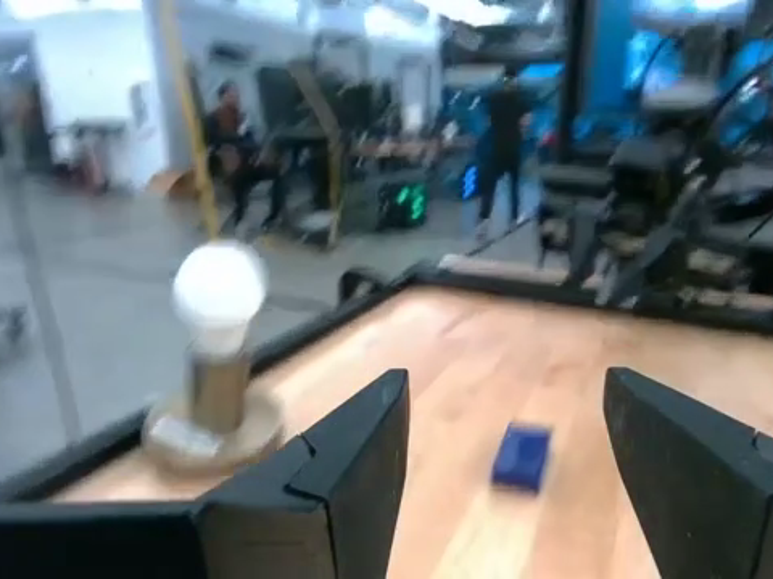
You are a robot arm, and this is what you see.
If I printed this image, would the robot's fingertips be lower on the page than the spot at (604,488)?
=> no
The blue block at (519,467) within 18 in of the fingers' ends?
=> yes
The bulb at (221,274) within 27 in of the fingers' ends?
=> yes
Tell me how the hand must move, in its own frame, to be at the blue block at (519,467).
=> 1.3 in to the right, then 7.2 in down, then 8.2 in forward
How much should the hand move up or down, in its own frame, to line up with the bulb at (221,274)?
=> 2.0 in down
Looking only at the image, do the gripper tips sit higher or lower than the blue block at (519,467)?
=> higher
